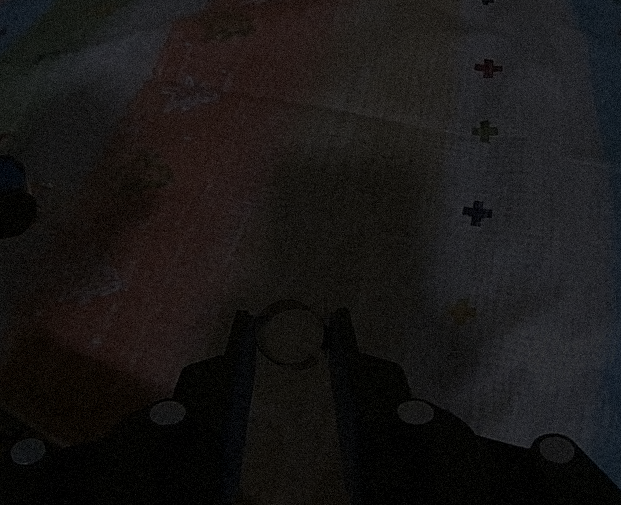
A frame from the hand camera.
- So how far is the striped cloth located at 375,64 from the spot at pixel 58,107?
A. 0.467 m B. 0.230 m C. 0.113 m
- B. 0.230 m
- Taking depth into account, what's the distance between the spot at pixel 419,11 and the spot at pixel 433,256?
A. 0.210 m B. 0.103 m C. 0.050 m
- A. 0.210 m
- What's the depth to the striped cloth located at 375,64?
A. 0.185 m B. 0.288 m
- B. 0.288 m
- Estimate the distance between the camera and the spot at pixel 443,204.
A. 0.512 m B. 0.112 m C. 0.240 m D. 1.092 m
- C. 0.240 m
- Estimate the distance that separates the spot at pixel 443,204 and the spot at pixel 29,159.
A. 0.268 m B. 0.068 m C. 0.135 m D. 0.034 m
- A. 0.268 m
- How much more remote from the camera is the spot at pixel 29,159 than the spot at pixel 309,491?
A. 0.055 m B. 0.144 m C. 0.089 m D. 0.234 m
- C. 0.089 m
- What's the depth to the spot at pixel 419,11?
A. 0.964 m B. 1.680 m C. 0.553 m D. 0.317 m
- D. 0.317 m
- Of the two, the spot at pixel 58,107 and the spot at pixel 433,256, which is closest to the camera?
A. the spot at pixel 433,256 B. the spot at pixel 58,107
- A. the spot at pixel 433,256
